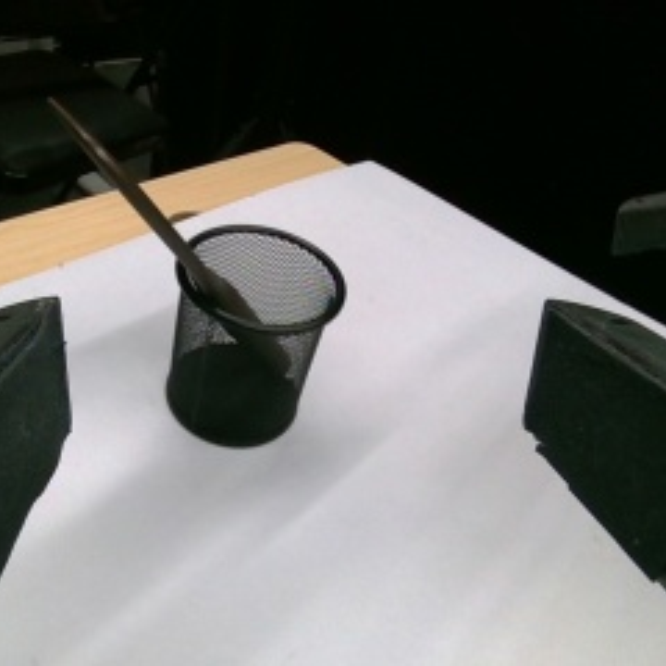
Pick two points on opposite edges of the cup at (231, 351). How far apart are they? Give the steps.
Physical size ~ 12.6 cm
Endpoints: (197, 433), (282, 234)
Apparent size = sqrt((282 - 197)**2 + (433 - 234)**2) = 216 px
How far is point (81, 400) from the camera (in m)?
0.358
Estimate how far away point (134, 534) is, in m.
0.303
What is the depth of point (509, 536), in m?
0.343
